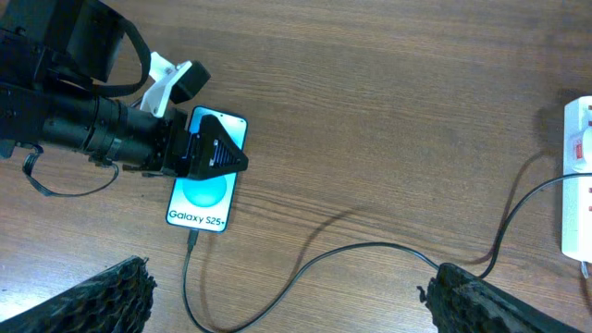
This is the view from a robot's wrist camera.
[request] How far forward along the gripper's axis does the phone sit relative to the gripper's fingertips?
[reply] approximately 10 inches
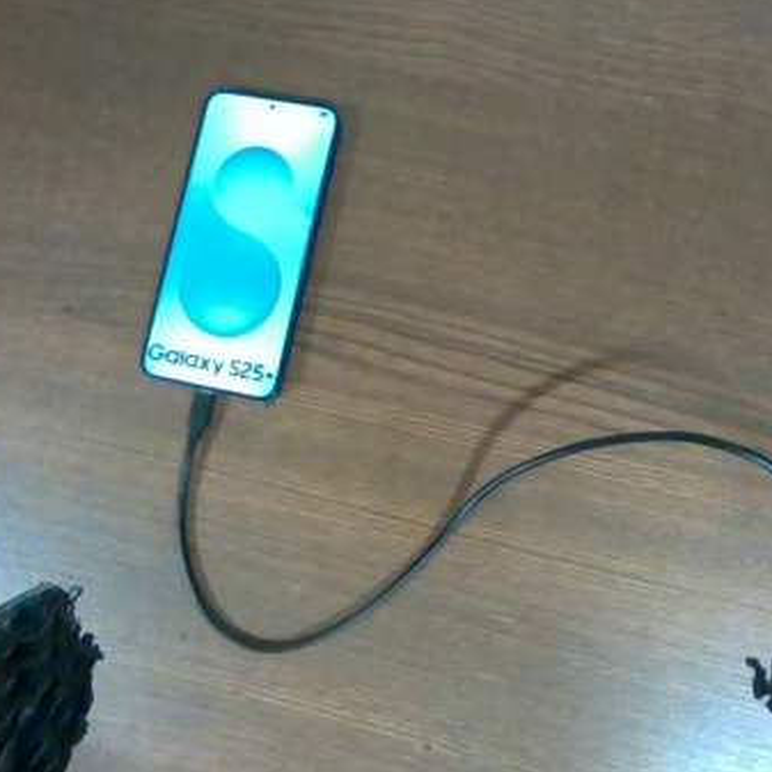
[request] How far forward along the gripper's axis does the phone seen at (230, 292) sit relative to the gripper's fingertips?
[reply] approximately 11 inches
